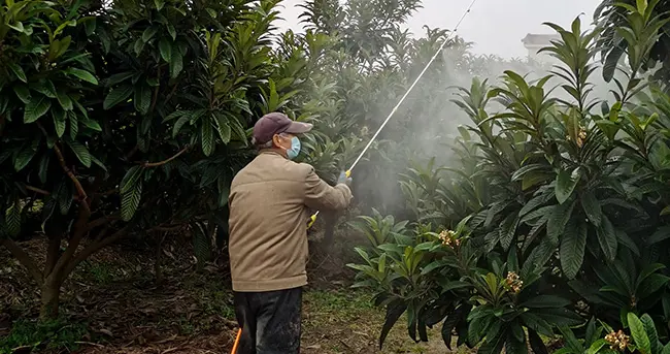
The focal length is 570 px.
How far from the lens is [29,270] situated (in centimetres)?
392

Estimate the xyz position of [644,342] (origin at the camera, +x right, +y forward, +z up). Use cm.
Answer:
(100, 185, -53)

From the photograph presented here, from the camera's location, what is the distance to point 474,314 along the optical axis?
2.37m

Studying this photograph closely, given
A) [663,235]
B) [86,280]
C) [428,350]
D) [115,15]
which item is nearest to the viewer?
[663,235]

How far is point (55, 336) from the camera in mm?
3783

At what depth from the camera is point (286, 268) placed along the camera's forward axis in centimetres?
285

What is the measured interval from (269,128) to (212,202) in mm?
1076

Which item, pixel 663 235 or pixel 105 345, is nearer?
pixel 663 235

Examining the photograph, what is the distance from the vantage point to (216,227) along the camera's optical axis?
461 centimetres

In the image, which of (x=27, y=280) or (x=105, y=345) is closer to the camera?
(x=105, y=345)

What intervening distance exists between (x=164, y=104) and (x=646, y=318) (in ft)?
9.02

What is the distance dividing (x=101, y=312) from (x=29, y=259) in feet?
2.49

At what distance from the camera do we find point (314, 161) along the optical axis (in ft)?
15.3

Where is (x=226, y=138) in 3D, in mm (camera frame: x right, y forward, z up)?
(-623, 3289, 219)

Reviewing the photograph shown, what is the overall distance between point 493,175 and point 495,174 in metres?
0.01

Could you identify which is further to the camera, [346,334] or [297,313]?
[346,334]

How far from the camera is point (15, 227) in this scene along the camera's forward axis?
3508mm

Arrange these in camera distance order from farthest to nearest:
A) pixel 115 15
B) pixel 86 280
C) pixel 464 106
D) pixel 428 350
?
1. pixel 86 280
2. pixel 428 350
3. pixel 115 15
4. pixel 464 106

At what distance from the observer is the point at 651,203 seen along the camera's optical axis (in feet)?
7.70

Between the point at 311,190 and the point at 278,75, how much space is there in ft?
4.25

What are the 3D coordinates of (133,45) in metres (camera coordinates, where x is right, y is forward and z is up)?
(-1.15, 3.29, 0.75)

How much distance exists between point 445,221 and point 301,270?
786 mm

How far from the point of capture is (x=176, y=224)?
13.2 ft
